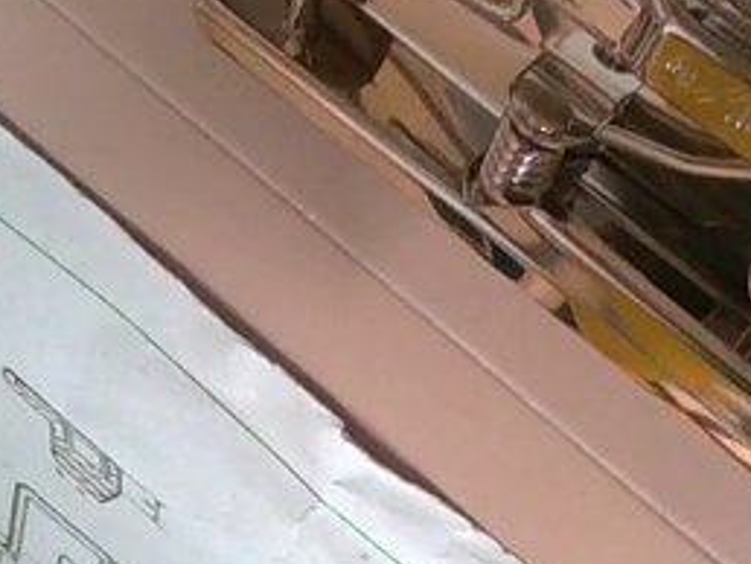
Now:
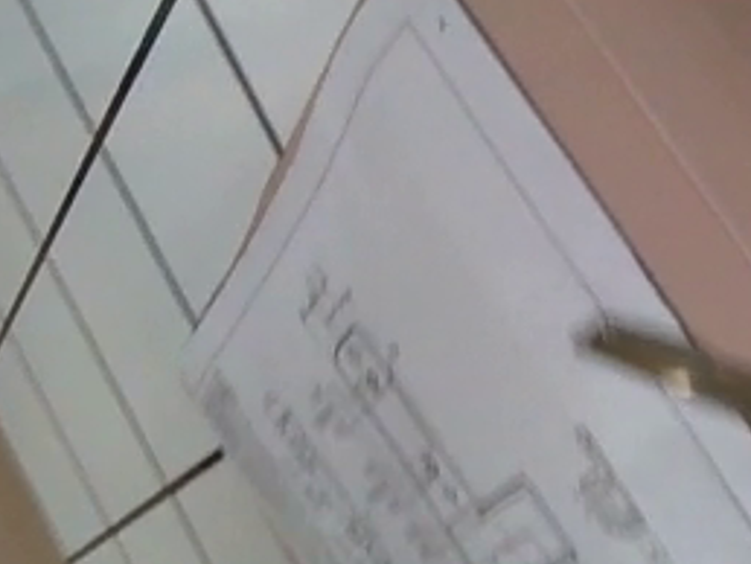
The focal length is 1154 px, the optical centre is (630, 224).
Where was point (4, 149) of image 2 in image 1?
out of view
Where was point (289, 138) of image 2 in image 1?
out of view
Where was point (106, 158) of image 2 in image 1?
out of view
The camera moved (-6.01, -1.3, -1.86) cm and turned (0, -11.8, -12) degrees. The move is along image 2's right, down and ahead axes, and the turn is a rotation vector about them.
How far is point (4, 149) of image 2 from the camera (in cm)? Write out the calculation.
Match in image 1: out of view, so can't triangulate
Depth ≈ 41.4 cm
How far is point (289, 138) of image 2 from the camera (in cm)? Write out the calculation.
Match in image 1: out of view, so can't triangulate
Depth ≈ 26.3 cm
